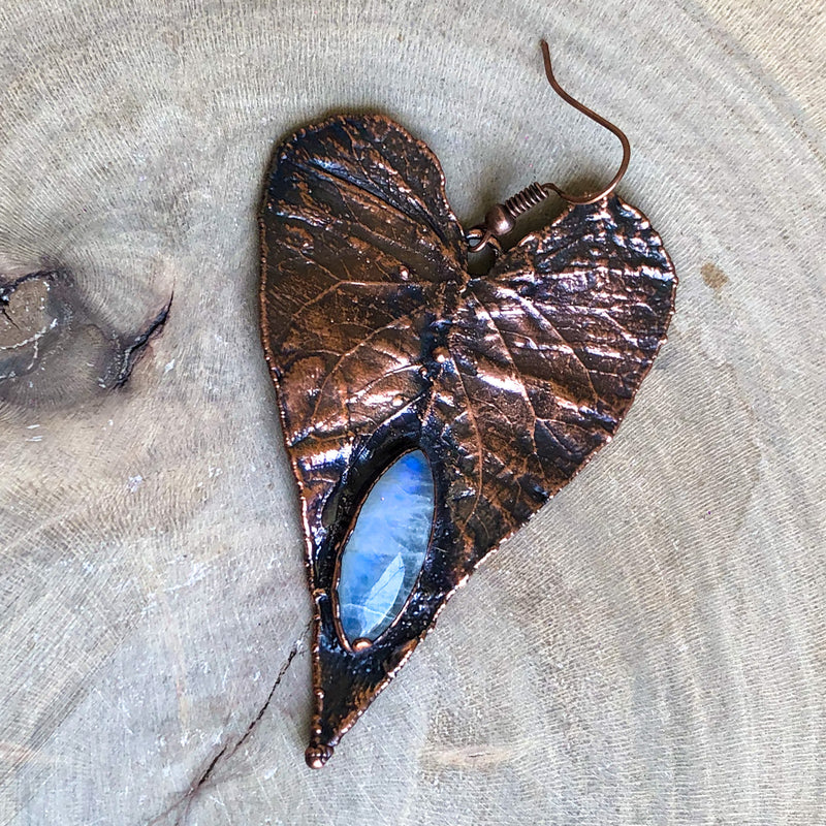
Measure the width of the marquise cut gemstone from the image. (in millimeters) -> Around 7 millimeters.
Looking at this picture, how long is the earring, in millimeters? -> Around 76 millimeters.
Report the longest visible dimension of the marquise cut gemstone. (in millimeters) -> Around 20 millimeters.
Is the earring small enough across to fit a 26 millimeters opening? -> No.
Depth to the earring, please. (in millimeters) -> Around 114 millimeters.
